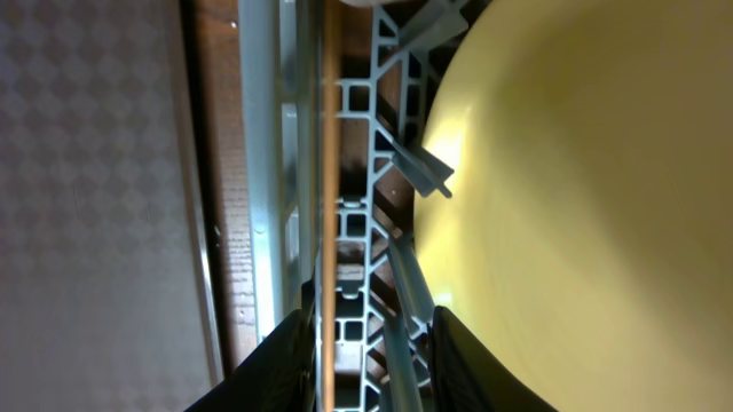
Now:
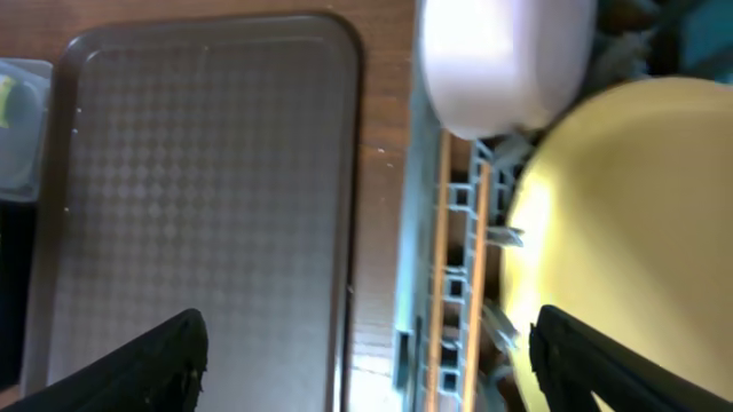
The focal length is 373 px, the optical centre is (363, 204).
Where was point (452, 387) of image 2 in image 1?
[357, 335]
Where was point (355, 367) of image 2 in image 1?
[236, 326]
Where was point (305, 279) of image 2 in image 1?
[147, 227]
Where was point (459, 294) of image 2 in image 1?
[361, 230]
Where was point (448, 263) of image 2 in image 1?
[342, 193]
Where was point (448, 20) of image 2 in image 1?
out of view
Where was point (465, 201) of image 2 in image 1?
[364, 106]
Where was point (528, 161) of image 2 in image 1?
[455, 46]
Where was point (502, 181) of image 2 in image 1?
[417, 74]
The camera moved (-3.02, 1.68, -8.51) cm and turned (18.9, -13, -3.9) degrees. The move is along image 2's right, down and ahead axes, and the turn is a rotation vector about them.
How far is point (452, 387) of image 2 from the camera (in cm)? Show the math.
In image 1: (357, 335)
Lens distortion: small
Corrected for the turn = (357, 335) rotated by (-18.9, 13, 3.9) degrees = (435, 506)
Disparity in y = 506 - 387 = 119 px
Pixels from centre = 506 - 204 = 302 px
Depth = (focal length * move down - pixels from centre * move ahead) / disparity = (373 * 1.68 - 302 * (-8.51)) / 119 = (626.64 - (-2570.02)) / 119 = 3196.66 / 119 = 26.9 cm
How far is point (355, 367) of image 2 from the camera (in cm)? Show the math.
In image 1: (236, 326)
Lens distortion: small
Corrected for the turn = (236, 326) rotated by (-18.9, 13, 3.9) degrees = (299, 465)
Disparity in y = 465 - 367 = 98 px
Pixels from centre = 465 - 204 = 261 px
Depth = (focal length * move down - pixels from centre * move ahead) / disparity = (373 * 1.68 - 261 * (-8.51)) / 98 = (626.64 - (-2221.11)) / 98 = 2847.75 / 98 = 29.1 cm
